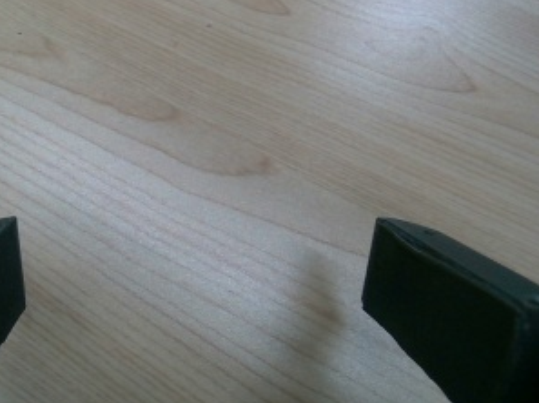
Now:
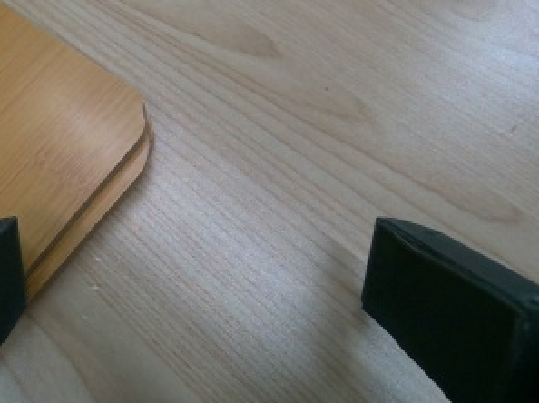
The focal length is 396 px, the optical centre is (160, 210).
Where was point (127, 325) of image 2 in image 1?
out of view
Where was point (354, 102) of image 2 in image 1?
[43, 41]
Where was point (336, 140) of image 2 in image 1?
[25, 75]
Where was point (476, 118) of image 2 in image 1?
[145, 39]
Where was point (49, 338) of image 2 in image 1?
out of view
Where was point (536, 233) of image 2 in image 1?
[188, 124]
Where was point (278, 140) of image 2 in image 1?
out of view
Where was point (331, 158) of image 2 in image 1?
[20, 91]
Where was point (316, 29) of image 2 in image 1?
out of view
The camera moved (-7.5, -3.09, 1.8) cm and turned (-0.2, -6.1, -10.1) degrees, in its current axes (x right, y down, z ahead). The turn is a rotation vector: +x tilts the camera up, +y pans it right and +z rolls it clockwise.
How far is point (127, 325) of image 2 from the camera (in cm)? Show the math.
Same point in image 1: out of view, so can't triangulate
Estimated depth ≈ 10.4 cm
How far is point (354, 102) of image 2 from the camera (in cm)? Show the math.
Same point in image 1: (43, 41)
Lens distortion: small
With the camera's turn undone = (43, 41) rotated by (0.2, 6.1, 10.1) degrees = (118, 29)
Parallax in x = 118 − 354 = -236 px
Pixels from centre = 118 − 160 = -42 px
Depth = (focal length × move right − pixels from centre × move ahead) / parallax = (396 × (-7.5) − (-42) × 1.8) / (-236) = (-2970 − (-75.6)) / (-236) = -2894.4 / (-236) = 12.3 cm
